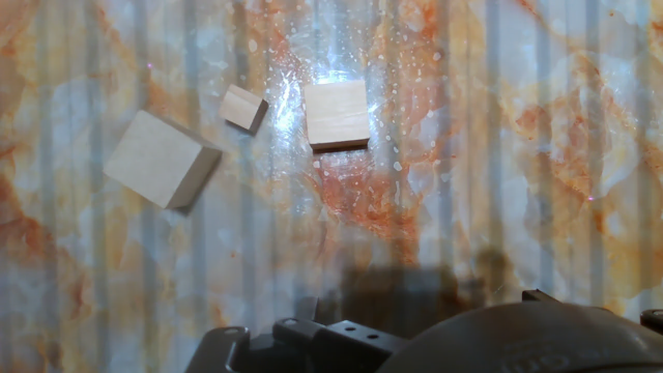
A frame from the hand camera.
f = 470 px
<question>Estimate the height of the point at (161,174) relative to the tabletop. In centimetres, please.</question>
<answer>6 centimetres</answer>
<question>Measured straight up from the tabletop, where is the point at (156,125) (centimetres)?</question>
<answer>6 centimetres</answer>
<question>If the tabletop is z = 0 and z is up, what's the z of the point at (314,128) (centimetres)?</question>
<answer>5 centimetres</answer>
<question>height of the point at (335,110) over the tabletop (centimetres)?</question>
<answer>5 centimetres</answer>
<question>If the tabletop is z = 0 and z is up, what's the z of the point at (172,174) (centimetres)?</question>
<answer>6 centimetres</answer>
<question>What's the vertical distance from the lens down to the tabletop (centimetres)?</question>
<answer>43 centimetres</answer>
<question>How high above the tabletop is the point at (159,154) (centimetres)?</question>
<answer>6 centimetres</answer>
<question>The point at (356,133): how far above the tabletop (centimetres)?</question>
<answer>5 centimetres</answer>
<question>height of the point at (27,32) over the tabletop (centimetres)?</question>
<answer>0 centimetres</answer>
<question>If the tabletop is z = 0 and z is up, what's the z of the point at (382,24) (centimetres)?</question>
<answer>0 centimetres</answer>
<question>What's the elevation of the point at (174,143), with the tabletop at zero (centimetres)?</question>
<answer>6 centimetres</answer>
